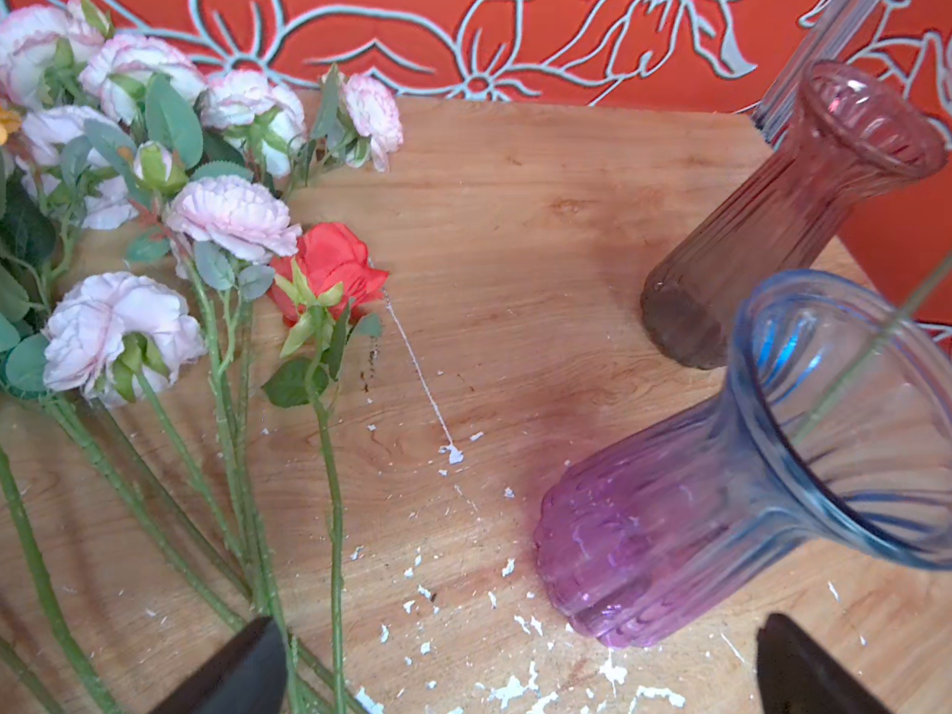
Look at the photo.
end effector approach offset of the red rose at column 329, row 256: 27cm
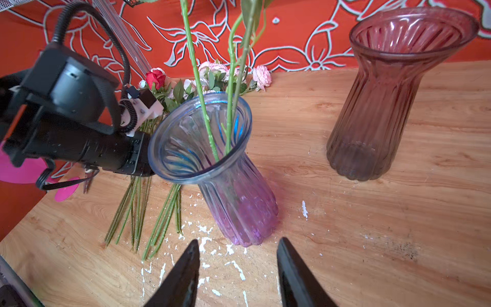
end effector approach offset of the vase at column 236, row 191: 9cm
